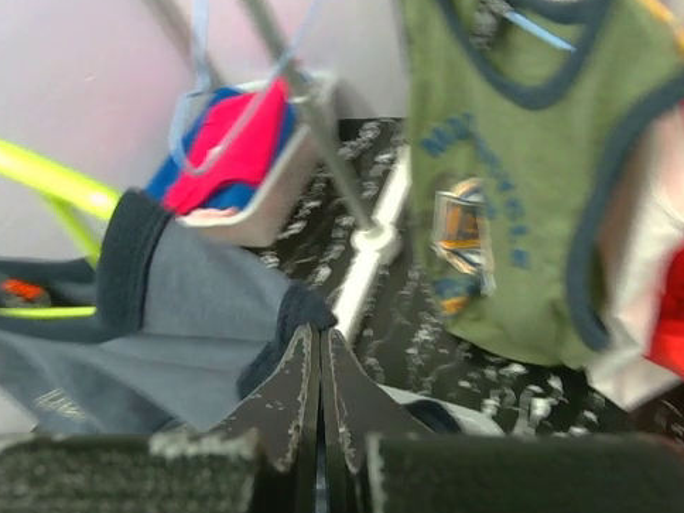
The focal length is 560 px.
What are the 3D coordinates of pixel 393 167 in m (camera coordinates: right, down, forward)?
(0.080, -0.139, 0.875)

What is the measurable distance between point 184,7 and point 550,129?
805mm

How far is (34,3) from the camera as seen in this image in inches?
31.93

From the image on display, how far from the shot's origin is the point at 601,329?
17.28 inches

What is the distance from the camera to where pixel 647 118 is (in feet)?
0.922

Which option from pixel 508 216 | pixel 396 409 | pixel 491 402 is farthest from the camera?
pixel 491 402

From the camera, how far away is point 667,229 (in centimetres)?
34.3

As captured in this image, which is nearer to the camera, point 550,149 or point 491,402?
point 550,149

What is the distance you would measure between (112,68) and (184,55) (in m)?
0.154

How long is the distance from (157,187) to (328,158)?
1.288 ft

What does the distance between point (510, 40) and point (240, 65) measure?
73.0 centimetres

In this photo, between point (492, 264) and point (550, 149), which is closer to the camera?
point (550, 149)

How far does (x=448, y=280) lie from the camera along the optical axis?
0.612 meters

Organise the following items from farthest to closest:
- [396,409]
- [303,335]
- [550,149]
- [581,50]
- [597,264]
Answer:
[597,264] > [550,149] > [581,50] > [303,335] > [396,409]

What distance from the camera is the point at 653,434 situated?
486mm

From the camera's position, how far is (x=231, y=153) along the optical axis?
0.828 metres

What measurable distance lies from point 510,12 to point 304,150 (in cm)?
52.8

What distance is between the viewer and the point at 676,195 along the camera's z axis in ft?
1.097

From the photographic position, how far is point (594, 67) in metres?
0.306

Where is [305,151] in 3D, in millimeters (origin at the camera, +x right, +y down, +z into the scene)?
(-58, -167, 889)

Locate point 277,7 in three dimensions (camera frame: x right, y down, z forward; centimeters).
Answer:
(-10.2, -39.5, 88.2)

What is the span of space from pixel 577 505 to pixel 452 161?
571 mm

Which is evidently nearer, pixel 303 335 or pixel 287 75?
pixel 303 335
